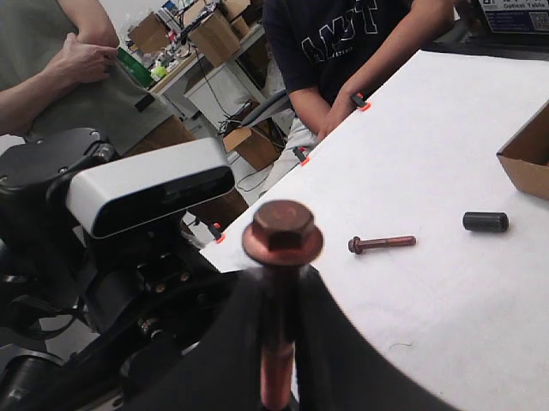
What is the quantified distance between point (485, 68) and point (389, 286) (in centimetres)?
31.4

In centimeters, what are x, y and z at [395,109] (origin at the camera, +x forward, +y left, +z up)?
(59.0, -16.5, 10.8)

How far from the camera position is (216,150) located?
0.173 m

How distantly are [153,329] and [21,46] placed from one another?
81.3 centimetres

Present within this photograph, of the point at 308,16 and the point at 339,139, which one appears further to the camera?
the point at 308,16

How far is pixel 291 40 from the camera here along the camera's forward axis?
3.342ft

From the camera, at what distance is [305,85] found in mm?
1024

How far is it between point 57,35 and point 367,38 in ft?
2.085

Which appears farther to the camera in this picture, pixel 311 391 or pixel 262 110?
pixel 262 110

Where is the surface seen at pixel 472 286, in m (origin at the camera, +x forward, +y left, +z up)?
(0.342, -0.157, -0.081)

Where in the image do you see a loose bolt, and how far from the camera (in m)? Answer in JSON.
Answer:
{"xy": [382, 244], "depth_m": 0.424}

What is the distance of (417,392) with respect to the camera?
2.59 inches

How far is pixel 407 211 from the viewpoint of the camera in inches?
17.41

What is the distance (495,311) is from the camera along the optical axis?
317mm

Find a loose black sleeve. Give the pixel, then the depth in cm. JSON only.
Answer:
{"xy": [486, 221], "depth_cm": 36.0}

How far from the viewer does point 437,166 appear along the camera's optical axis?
0.459 m

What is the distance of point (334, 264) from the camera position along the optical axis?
0.457 metres

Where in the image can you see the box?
[527,157]

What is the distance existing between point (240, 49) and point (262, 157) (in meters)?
0.474

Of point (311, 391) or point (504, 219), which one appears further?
point (504, 219)
